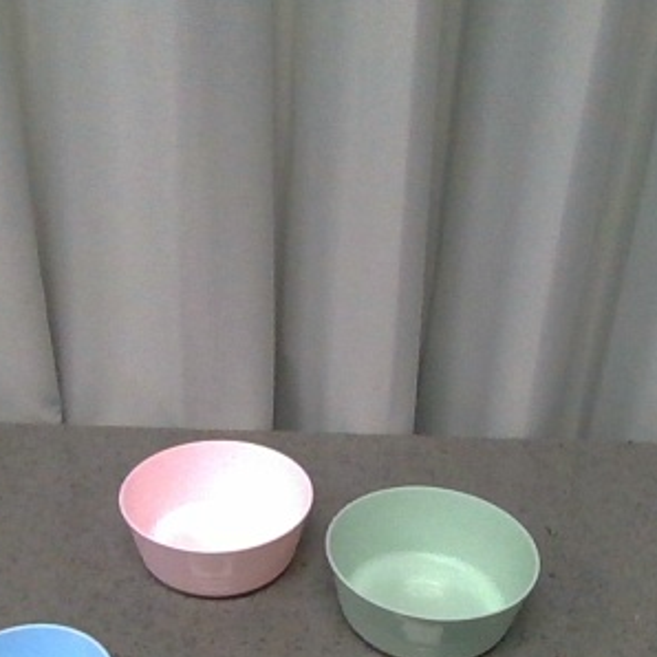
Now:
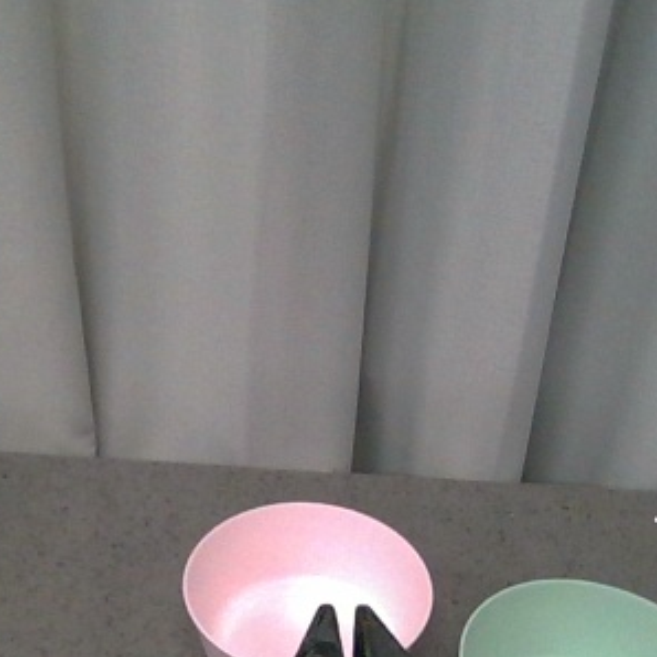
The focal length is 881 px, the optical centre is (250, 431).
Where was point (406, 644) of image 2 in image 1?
[287, 532]
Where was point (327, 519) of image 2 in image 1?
[236, 452]
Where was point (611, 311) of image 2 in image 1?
[474, 291]
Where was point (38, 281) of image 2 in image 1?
[10, 275]
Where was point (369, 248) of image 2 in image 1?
[272, 243]
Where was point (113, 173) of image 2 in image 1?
[67, 188]
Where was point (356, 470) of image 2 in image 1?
[275, 429]
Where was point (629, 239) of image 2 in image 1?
[481, 231]
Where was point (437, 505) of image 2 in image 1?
[340, 453]
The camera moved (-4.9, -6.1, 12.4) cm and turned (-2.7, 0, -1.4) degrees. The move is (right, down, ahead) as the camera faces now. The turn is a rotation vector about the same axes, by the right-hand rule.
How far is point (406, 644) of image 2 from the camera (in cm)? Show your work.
Same point in image 1: (287, 532)
Lens distortion: small
With the camera's turn undone = (287, 532) rotated by (2.7, 0, 1.4) degrees = (285, 491)
Shift in y = 491 - 644 = -153 px
Pixels from centre = 491 - 431 = 60 px
Depth = (focal length × move down - pixels from centre × move ahead) / shift = (881 × (-6.1) - 60 × 12.4) / (-153) = (-5374.1 - 744) / (-153) = -6118.1 / (-153) = 40.0 cm
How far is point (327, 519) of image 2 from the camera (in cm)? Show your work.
Same point in image 1: (236, 452)
Lens distortion: small
With the camera's turn undone = (236, 452) rotated by (2.7, 0, 1.4) degrees = (236, 410)
Shift in y = 410 - 519 = -109 px
Pixels from centre = 410 - 431 = -21 px
Depth = (focal length × move down - pixels from centre × move ahead) / shift = (881 × (-6.1) - (-21) × 12.4) / (-109) = (-5374.1 - (-260.4)) / (-109) = -5113.7 / (-109) = 46.9 cm
